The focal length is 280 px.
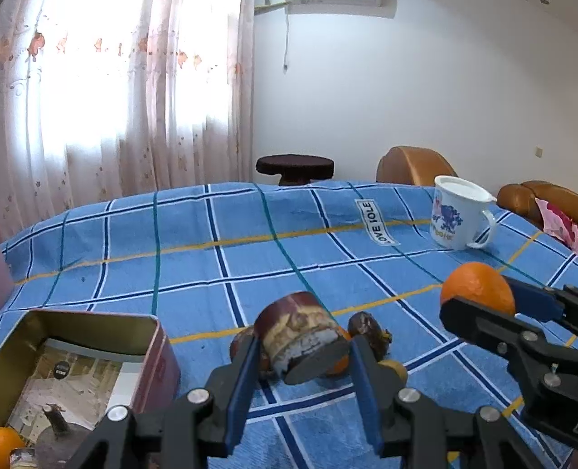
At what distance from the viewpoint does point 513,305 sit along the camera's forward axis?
0.104 meters

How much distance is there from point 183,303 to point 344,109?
2.395 metres

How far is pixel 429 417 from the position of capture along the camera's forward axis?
0.057 metres

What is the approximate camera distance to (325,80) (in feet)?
7.160

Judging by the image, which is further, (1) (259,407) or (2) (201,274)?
(2) (201,274)

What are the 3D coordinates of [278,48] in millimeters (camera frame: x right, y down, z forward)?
(-118, -1719, 2118)

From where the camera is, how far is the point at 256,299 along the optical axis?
25.4 centimetres

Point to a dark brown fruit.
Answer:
(369, 328)

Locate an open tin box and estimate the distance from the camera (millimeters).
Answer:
(85, 326), 165 millimeters

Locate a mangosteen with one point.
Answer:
(60, 439)

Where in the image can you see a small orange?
(340,362)

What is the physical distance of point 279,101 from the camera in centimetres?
232.2

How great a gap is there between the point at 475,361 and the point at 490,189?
272.3 cm

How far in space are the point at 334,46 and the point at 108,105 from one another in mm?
1922

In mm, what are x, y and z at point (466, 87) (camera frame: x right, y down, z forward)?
(1560, -1422, 1882)

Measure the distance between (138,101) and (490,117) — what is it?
2735 mm

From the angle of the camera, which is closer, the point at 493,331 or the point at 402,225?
the point at 493,331

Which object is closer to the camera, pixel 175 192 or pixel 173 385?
pixel 173 385

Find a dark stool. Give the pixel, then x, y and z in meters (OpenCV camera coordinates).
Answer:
(295,165), at (0.042, -0.501, 1.974)

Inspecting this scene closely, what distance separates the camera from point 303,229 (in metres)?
0.382

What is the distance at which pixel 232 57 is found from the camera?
183.4 centimetres

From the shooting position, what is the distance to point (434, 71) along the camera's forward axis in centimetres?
190.6
